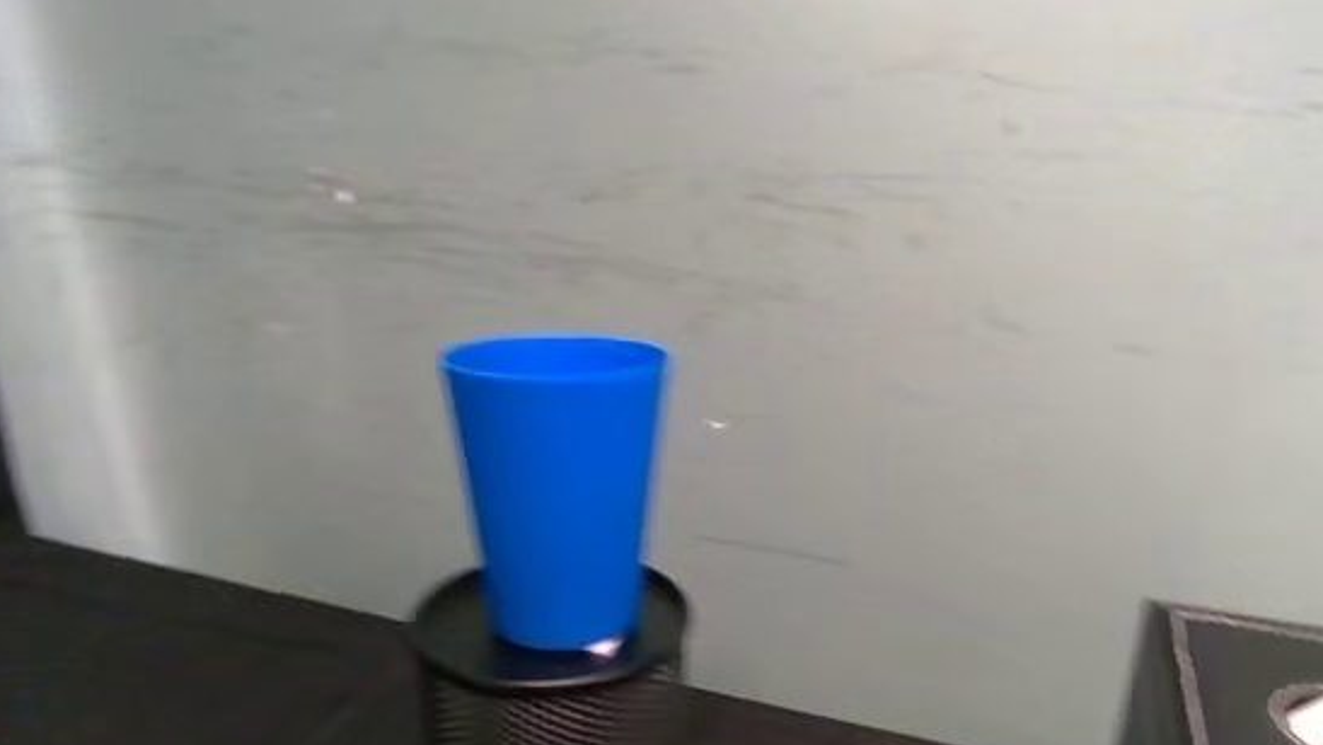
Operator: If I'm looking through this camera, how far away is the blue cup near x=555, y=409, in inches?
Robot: 9 inches
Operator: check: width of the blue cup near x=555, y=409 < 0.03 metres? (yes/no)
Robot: no
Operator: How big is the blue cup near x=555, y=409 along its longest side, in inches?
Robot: 4 inches
